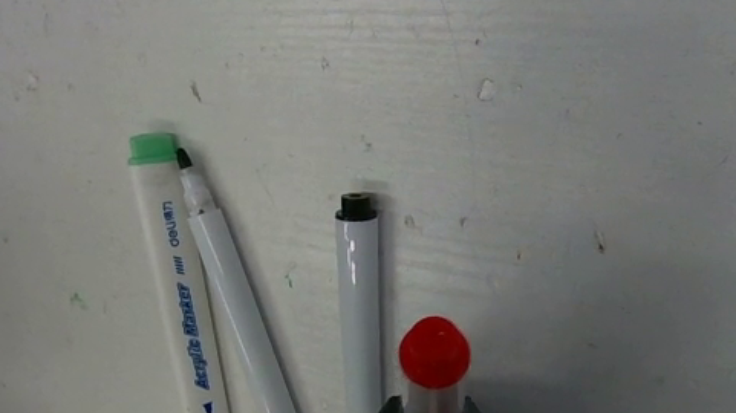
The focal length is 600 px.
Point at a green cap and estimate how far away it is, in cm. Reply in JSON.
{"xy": [152, 149], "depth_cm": 15.3}
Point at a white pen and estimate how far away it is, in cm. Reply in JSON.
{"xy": [210, 227], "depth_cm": 15.6}
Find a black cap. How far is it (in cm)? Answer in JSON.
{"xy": [355, 204], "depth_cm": 13.8}
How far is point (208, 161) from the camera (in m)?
0.157
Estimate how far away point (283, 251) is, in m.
0.158
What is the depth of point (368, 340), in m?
0.151
